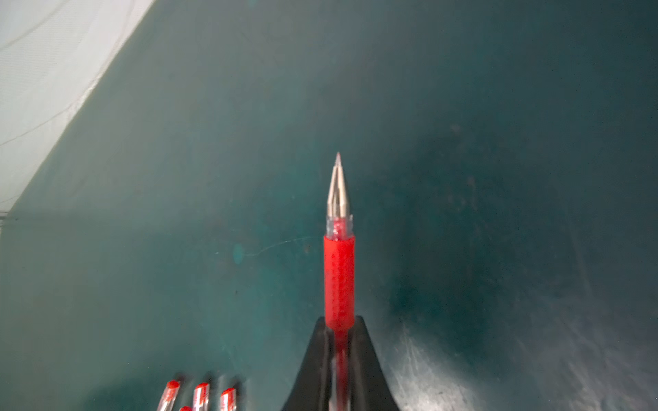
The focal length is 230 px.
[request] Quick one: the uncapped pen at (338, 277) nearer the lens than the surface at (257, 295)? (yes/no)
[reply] Yes.
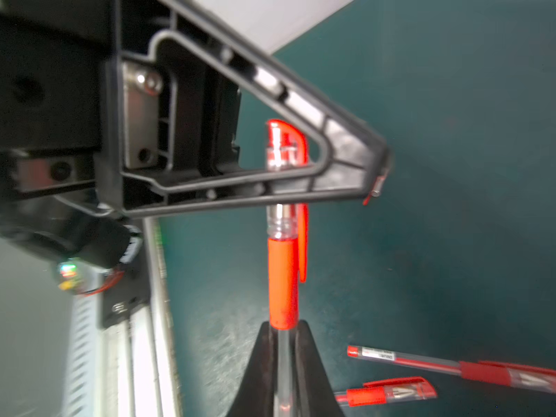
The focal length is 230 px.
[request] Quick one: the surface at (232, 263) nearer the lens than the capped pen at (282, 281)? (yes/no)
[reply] No.
